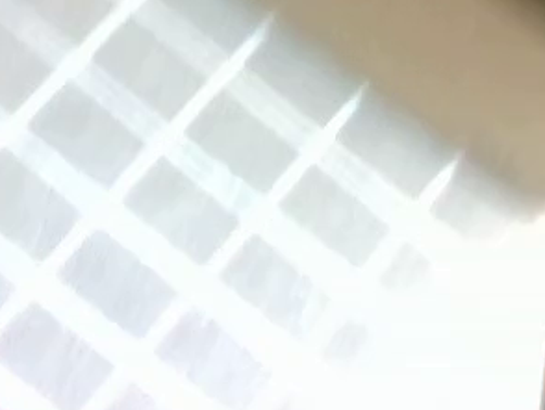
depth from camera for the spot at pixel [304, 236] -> about 17.5 in
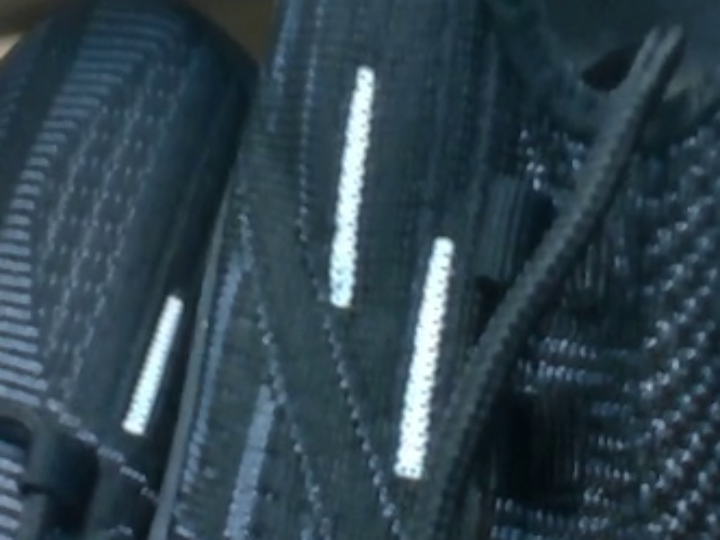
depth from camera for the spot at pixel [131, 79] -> about 8.6 in
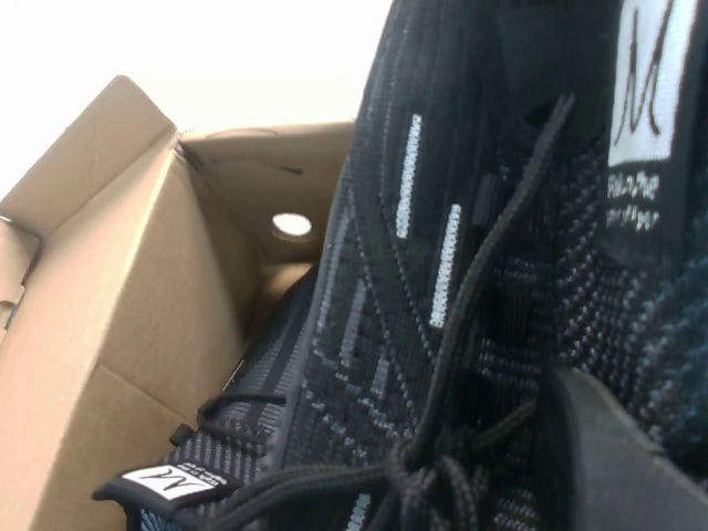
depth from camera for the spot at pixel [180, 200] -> about 14.0 in
